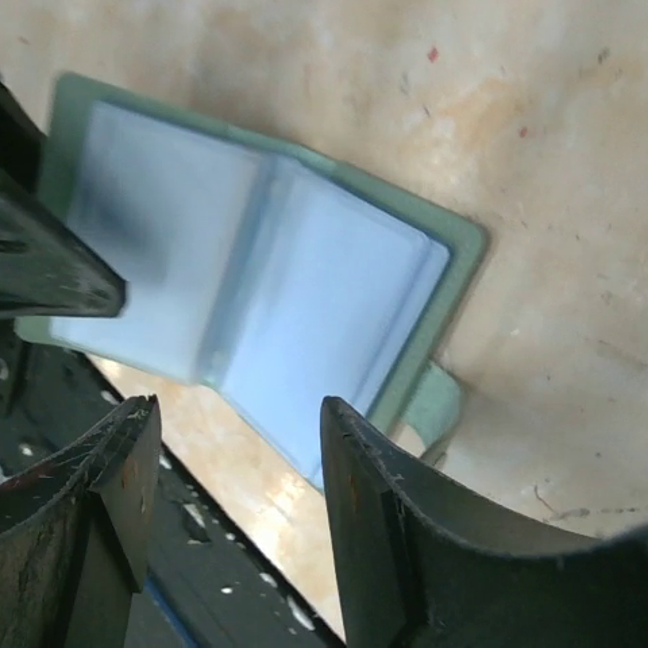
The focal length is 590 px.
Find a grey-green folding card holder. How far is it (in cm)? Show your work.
Location: (296, 269)
Opposite edges: (38, 189), (451, 379)
Span in the image = √((451 - 38)² + (379 - 189)²) = 455 px
True span ≈ 15.0 cm
Depth = focal length × true span / span in the image = 590 × 15.0 / 455 = 19.5 cm
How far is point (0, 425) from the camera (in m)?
0.386
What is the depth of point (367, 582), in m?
0.096
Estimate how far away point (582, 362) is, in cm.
14.9
